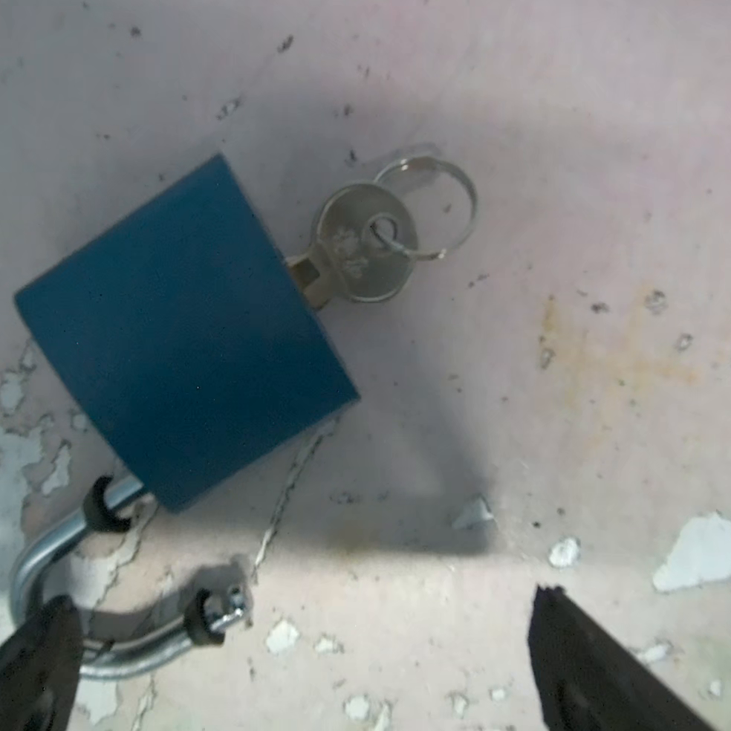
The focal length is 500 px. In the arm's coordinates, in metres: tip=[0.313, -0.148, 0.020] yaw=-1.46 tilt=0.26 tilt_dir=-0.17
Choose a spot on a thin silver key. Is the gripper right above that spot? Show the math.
Thin silver key: at (348, 264)
Spot straight below the gripper: (292, 569)
Offset right in the picture: about 0.010 m
Offset up in the picture: about 0.060 m
Picture right, in the arm's axes = (cos(yaw), sin(yaw)) = (cos(-1.46), sin(-1.46)) = (0.111, -0.994)
Picture up, in the arm's axes = (-sin(yaw), cos(yaw)) = (0.994, 0.111)
Move = offset right * picture right + offset up * picture up = 0.010 * (0.111, -0.994) + 0.060 * (0.994, 0.111) = (0.061, -0.003) m
Goal = tip + move = (0.313, -0.148) + (0.061, -0.003) = (0.374, -0.151) m
Distance to move = sqrt(0.061^2 + (-0.003)^2) = 0.061 m
Lined up (within 0.02 m)? 0.061 >= 0.02, so no
